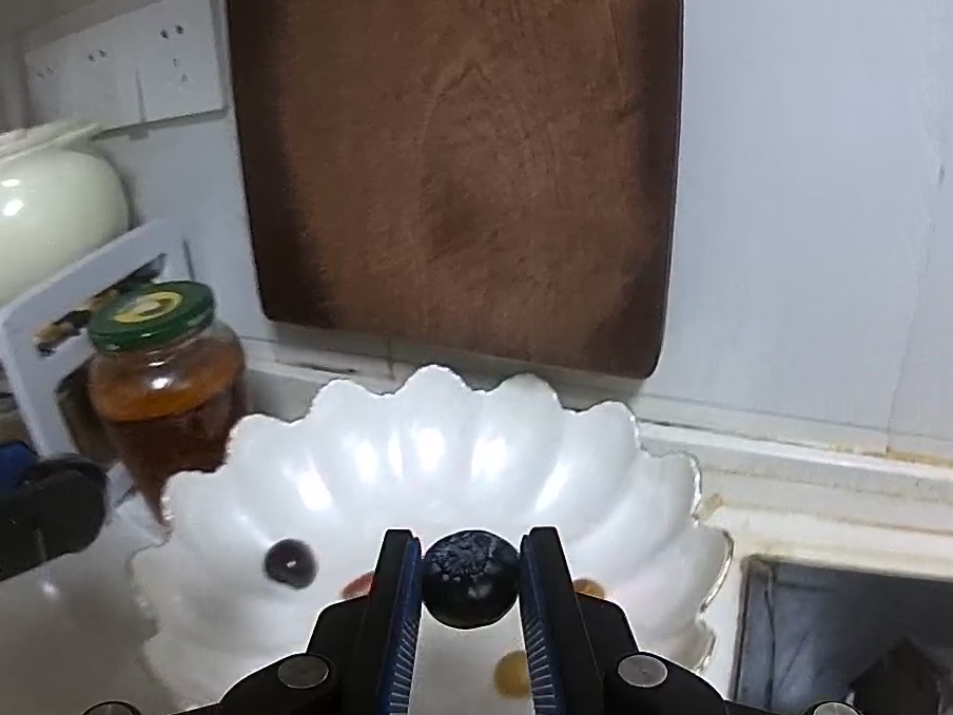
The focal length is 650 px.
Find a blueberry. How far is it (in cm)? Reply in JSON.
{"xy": [472, 580], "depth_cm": 12.1}
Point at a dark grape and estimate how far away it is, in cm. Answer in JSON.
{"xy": [291, 562], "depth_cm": 33.2}
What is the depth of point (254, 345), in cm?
50.2
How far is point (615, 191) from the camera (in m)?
0.31
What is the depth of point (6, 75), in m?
0.46
